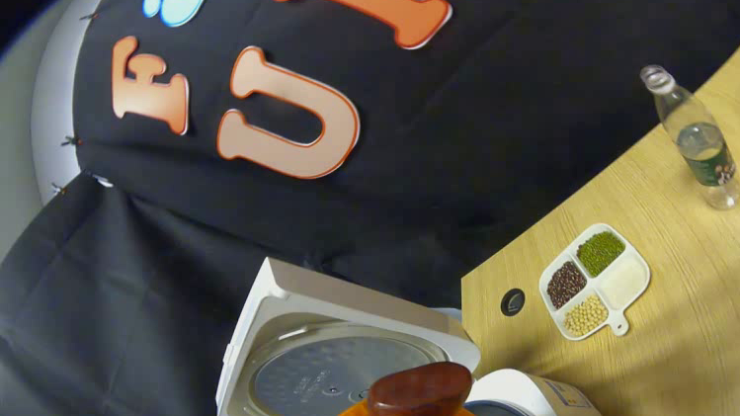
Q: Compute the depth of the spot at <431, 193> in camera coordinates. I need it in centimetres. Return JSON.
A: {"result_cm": 65.0}
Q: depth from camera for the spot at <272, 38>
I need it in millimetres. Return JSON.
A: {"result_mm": 470}
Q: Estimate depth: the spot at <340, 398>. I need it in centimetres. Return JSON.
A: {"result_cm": 25.0}
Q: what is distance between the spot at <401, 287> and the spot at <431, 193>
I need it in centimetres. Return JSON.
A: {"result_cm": 29.1}
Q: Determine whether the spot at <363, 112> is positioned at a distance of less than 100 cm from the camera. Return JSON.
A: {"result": true}
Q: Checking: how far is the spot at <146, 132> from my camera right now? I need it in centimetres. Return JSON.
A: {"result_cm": 58.5}
